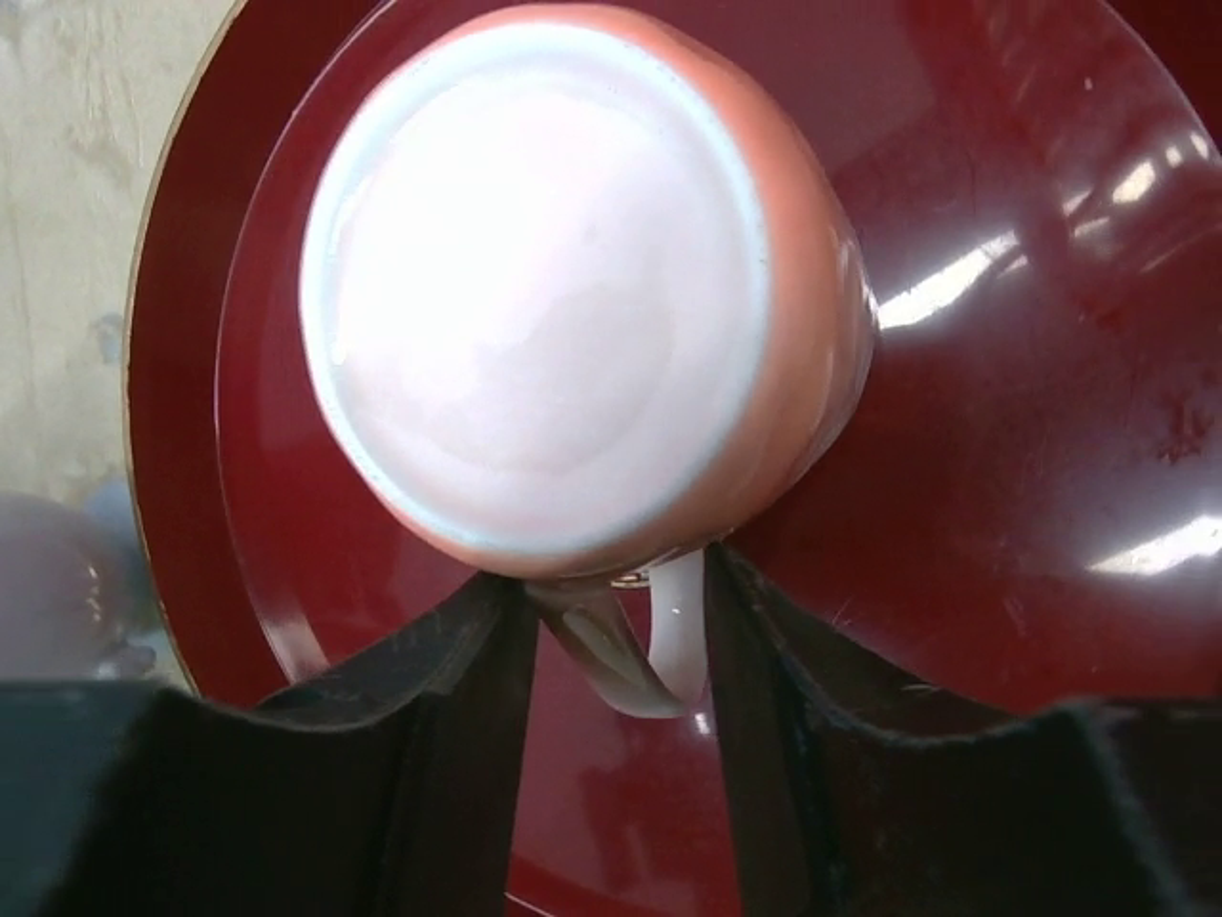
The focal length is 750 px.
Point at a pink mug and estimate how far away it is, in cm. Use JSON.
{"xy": [587, 314], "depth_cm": 9.2}
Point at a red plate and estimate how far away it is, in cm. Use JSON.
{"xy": [1024, 170], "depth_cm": 15.6}
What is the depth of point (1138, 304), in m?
0.151
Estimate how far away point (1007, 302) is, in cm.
16.0
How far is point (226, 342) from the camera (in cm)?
23.9
